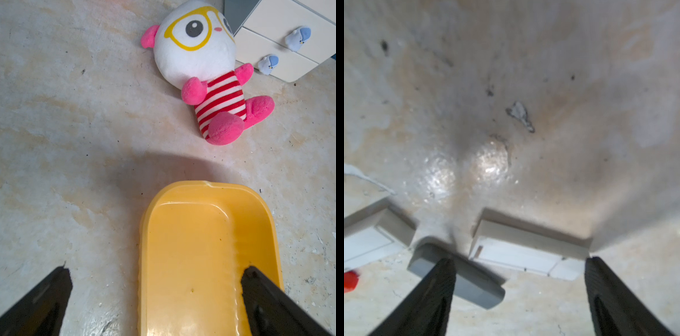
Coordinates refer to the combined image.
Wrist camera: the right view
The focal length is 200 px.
Q1. The flat white usb flash drive at (x=525, y=253) closer than 2.4 cm to the fingertips? True or false?
A1. true

Q2. how far the grey usb stick at (x=482, y=288) from gripper fingers
Measure in cm. Leave out the unit.
A2. 2.6

